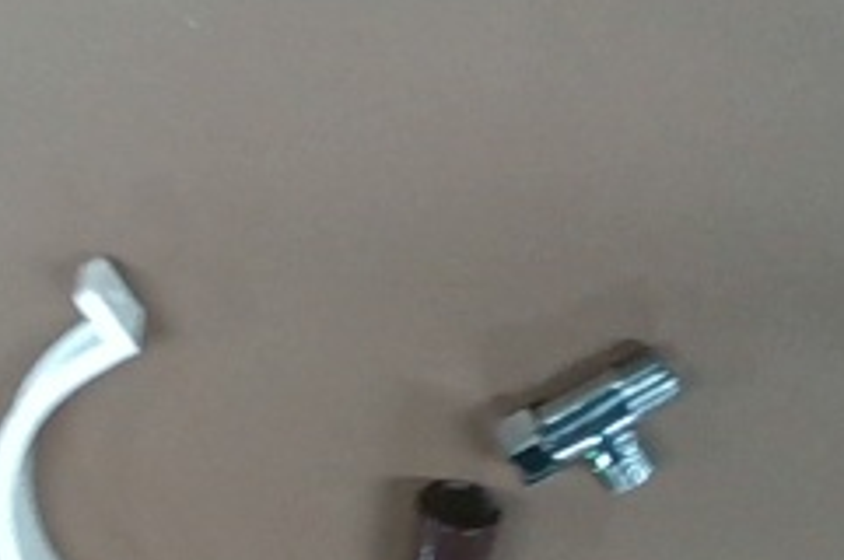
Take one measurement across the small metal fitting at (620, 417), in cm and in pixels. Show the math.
Real size ≈ 5.8 cm
Opposite edges: (522, 480), (676, 382)
Size in the image = √((676 − 522)² + (480 − 382)²) = 183 px
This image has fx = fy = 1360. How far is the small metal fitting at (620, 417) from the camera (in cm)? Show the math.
Depth = focal length × real size ÷ size in the image = 1360 × 5.8 ÷ 183 = 43.1 cm
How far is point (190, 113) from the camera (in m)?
0.421
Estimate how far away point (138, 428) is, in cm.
47.1
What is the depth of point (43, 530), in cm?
49.4
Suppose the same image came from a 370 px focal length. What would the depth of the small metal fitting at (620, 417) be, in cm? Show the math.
Depth = focal length × real size ÷ size in the image = 370 × 5.8 ÷ 183 = 11.7 cm
